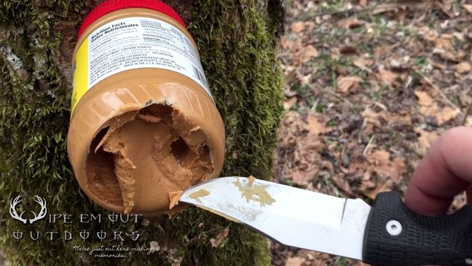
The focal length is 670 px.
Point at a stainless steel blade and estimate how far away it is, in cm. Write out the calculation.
Pixel: (286, 214)
Edges: (185, 191), (363, 232)
Size in pixels = √((363 - 185)² + (232 - 191)²) = 183 px
Physical size ≈ 10.8 cm
Depth = focal length × physical size / size in pixels = 670 × 10.8 / 183 = 39.5 cm
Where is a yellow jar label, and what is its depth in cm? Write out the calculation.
Pixel: (134, 53)
Edges: (75, 59), (194, 47)
Size in pixels = √((194 - 75)² + (59 - 47)²) = 120 px
Physical size ≈ 6.7 cm
Depth = focal length × physical size / size in pixels = 670 × 6.7 / 120 = 37.4 cm
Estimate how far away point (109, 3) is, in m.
0.393
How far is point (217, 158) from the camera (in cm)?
37.5
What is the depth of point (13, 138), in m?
0.423
